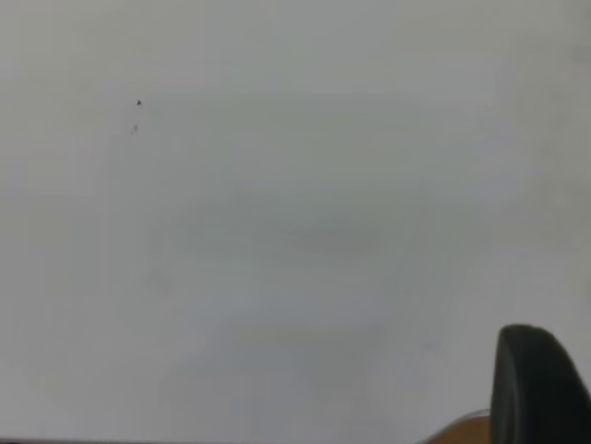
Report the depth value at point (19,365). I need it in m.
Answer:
Roughly 0.494 m.
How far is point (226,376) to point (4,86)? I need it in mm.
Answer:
Roughly 284 mm.
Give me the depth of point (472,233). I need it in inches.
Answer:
Roughly 20.4 in.
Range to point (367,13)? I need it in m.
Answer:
Roughly 0.603 m.
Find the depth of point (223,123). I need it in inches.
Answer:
Roughly 22.2 in.
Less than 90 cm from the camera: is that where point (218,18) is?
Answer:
Yes.
